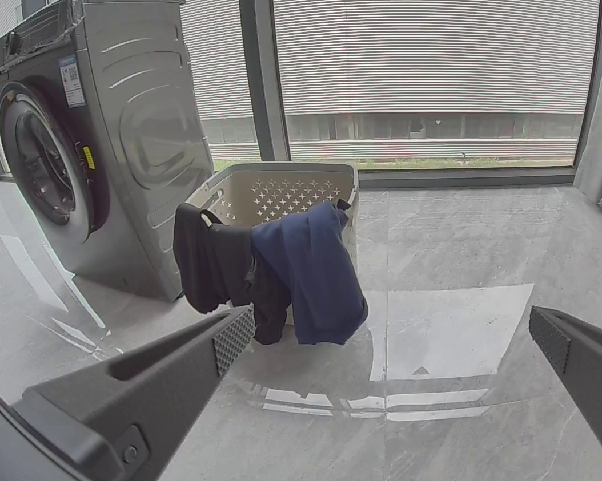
Subtracting the depth of the spot at (x=151, y=146) from that of the spot at (x=196, y=135) gives 0.17 m.
The spot at (x=199, y=2) and the spot at (x=196, y=135) are 0.66 m apart.
Seen from the camera, the spot at (x=484, y=327) lies at a depth of 0.67 m.
